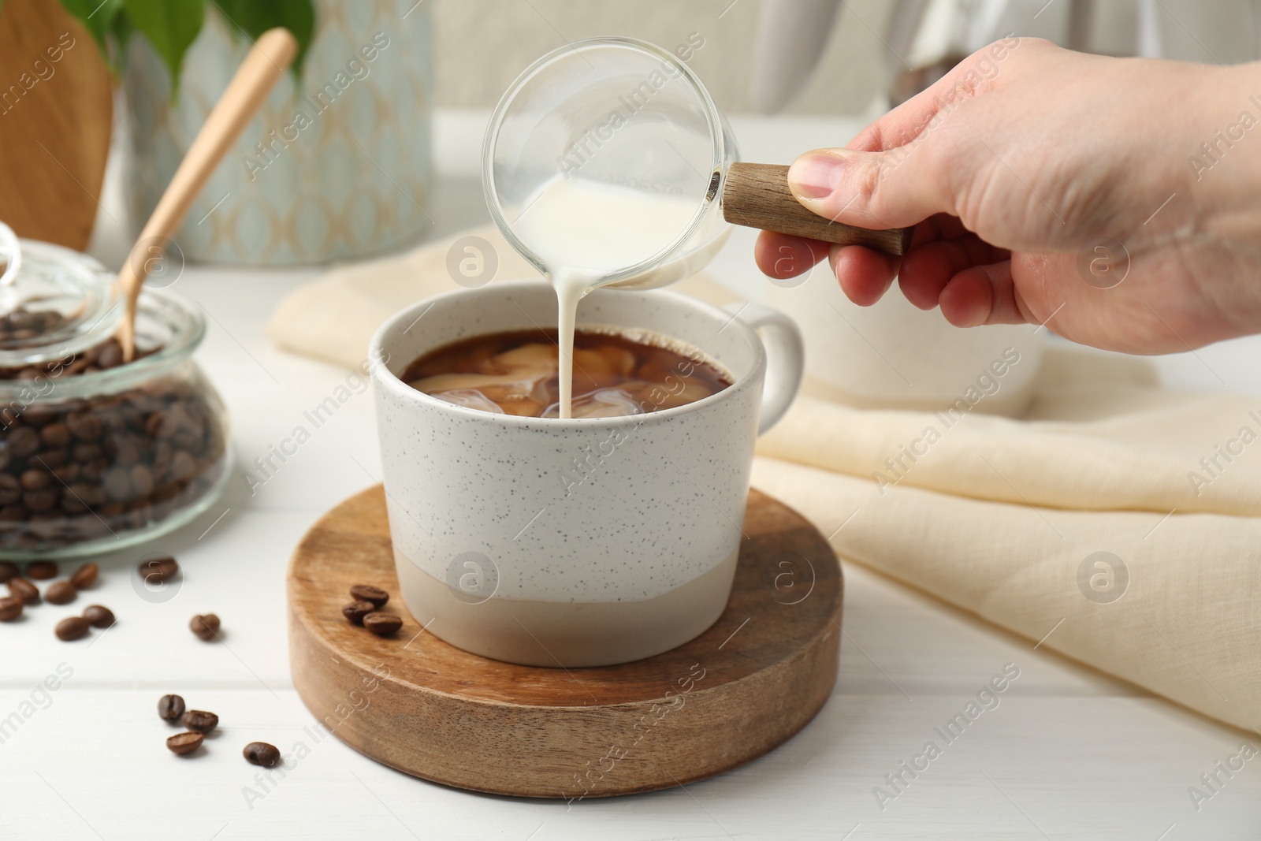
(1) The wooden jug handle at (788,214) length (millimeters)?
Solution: 48 millimeters
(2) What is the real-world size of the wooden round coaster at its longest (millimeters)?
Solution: 131 millimeters
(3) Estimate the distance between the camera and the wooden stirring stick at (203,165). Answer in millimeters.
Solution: 579 millimeters
